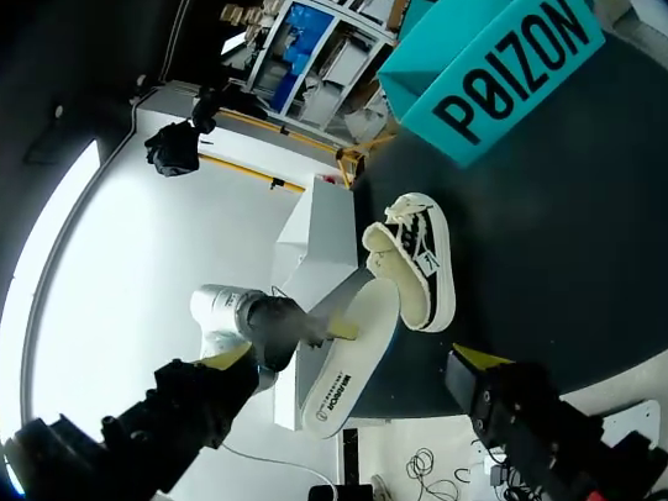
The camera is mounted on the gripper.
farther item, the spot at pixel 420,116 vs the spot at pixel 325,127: spot at pixel 325,127
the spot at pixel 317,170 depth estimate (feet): 8
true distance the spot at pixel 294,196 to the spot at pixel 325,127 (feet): 3
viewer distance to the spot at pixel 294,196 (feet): 8
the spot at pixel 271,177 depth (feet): 6
